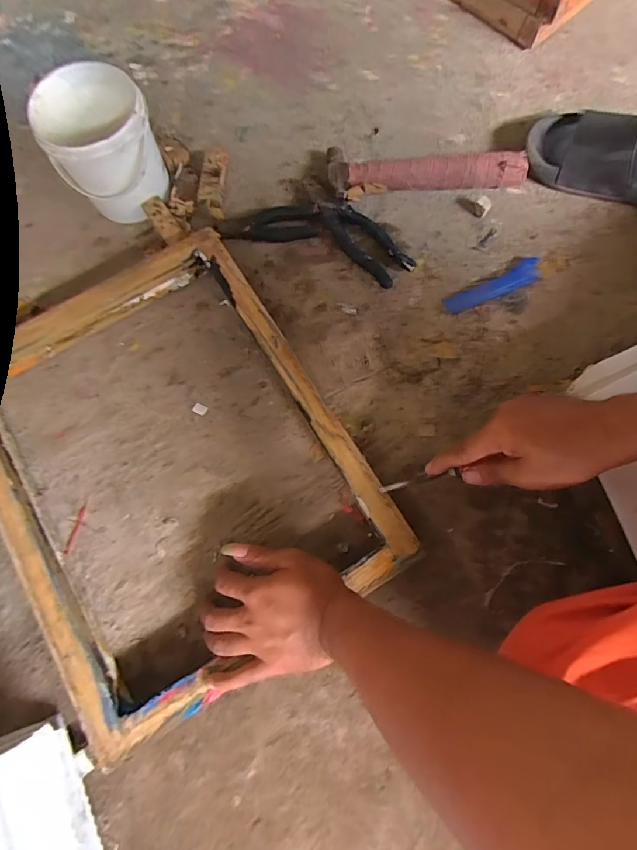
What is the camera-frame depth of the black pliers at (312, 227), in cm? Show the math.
Edge pixels: (241, 216), (414, 270)
Real size across the line of sight ≈ 24.0 cm
Size in pixels = sqrt((414 - 241)^2 + (270 - 216)^2) = 181 px
Focal length ≈ 430 px
Depth = focal length * real size / size in pixels = 430 * 24.0 / 181 = 57.0 cm
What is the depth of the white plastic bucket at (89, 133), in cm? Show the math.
Edge pixels: (47, 75), (145, 220)
Real size across the line of sight ≈ 21.7 cm
Size in pixels = sqrt((145 - 47)^2 + (220 - 75)^2) = 175 px
Depth = focal length * real size / size in pixels = 430 * 21.7 / 175 = 53.3 cm
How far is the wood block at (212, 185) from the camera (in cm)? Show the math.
Edge pixels: (214, 149), (210, 216)
Real size across the line of sight ≈ 9.0 cm
Size in pixels = sqrt((214 - 210)^2 + (216 - 149)^2) = 67 px
Depth = focal length * real size / size in pixels = 430 * 9.0 / 67 = 57.8 cm
